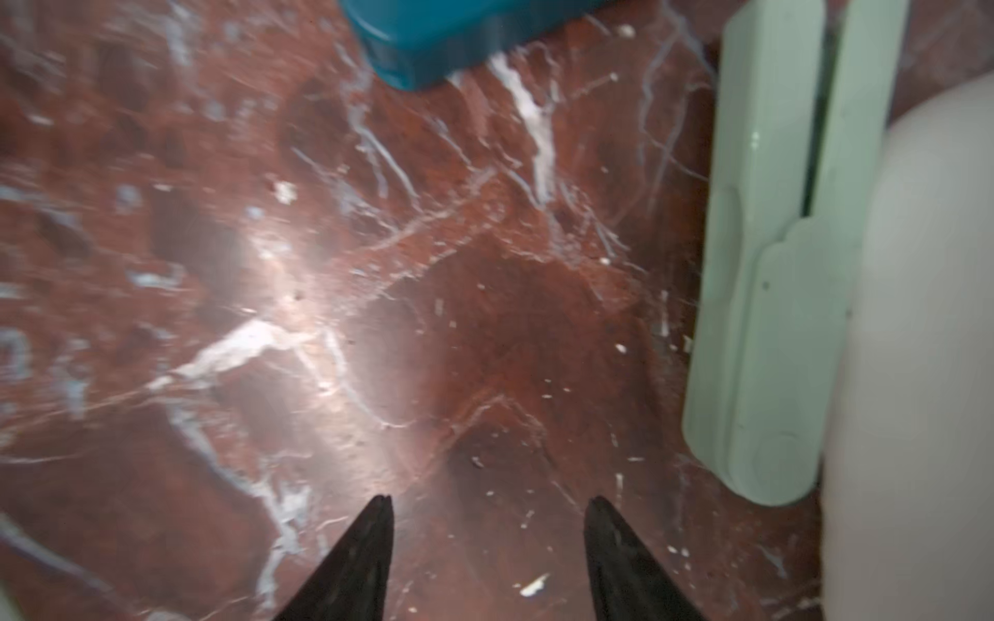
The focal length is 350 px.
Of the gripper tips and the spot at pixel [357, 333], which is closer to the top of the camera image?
the spot at pixel [357, 333]
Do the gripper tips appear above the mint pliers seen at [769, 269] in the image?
no
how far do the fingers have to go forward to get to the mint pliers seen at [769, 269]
3.6 cm
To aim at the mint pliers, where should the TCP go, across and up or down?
8.4 cm right and 5.2 cm up
